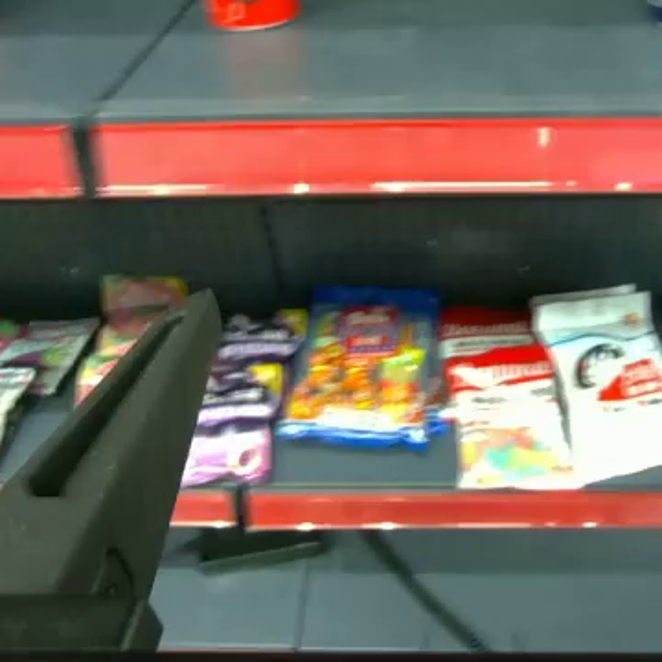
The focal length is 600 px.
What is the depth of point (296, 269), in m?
0.797
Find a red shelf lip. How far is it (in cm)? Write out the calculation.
Position in the image: (467, 155)
Opposite edges: (548, 118), (549, 191)
Apparent span = sqrt((549 - 548)^2 + (191 - 118)^2) = 73 px
Real span ≈ 4.0 cm
Distance from the camera = focal length * real span / apparent span = 600 * 4.0 / 73 = 32.9 cm
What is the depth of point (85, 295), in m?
0.832
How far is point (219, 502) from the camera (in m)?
0.631
